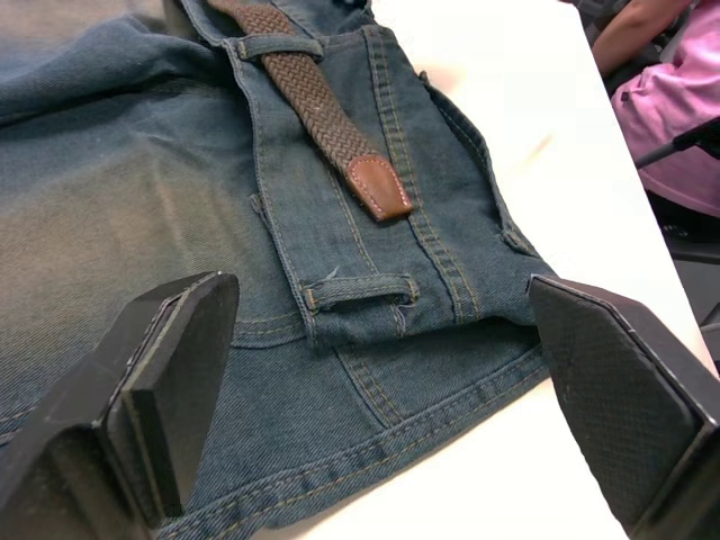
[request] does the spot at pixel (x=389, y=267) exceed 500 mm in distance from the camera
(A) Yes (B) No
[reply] (B) No
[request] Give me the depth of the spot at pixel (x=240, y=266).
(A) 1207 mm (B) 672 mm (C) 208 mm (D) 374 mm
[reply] (C) 208 mm
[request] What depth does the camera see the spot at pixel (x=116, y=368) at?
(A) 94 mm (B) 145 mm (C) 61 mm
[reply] (C) 61 mm
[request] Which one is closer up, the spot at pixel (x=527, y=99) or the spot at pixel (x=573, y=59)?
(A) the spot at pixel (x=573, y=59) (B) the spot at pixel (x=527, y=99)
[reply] (B) the spot at pixel (x=527, y=99)
